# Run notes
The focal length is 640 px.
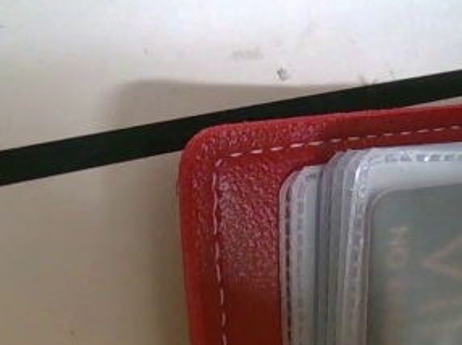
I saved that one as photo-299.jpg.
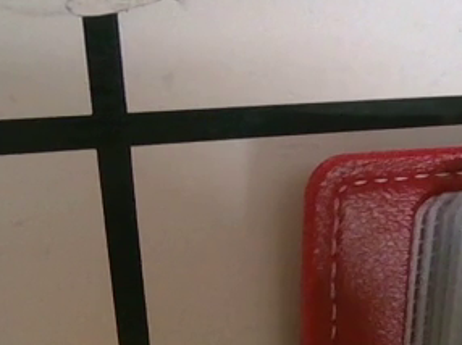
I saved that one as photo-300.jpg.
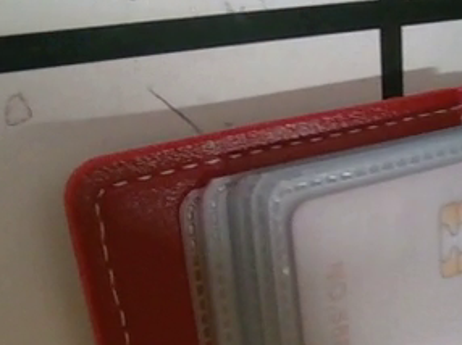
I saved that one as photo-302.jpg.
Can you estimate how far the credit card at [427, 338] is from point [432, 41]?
~0.045m.
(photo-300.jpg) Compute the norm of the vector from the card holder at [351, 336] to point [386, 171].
~0.022m.
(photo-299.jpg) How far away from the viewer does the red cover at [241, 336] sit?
~0.079m.
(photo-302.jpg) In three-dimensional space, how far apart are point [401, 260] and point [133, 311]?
~0.037m.
